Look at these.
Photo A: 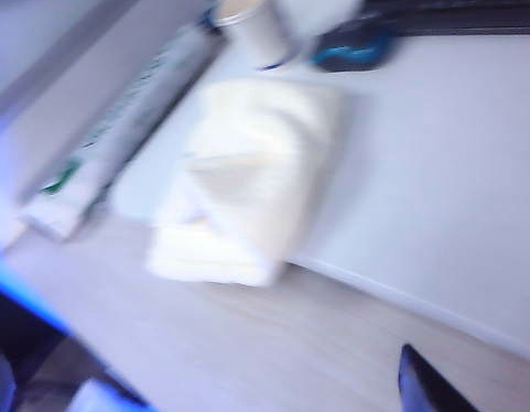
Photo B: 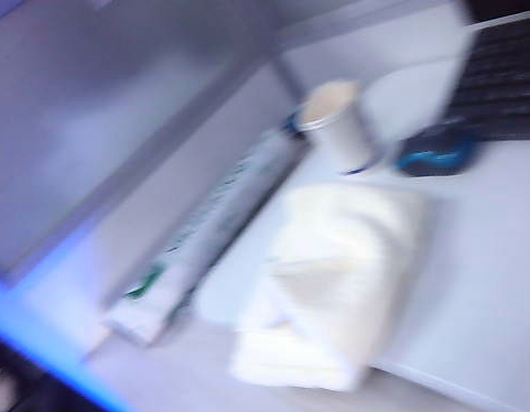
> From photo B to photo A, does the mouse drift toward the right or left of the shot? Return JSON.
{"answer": "left"}
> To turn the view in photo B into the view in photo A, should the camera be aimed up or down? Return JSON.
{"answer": "down"}
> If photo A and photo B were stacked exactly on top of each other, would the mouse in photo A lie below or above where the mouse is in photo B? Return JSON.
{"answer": "above"}
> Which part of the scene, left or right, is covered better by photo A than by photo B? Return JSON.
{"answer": "right"}
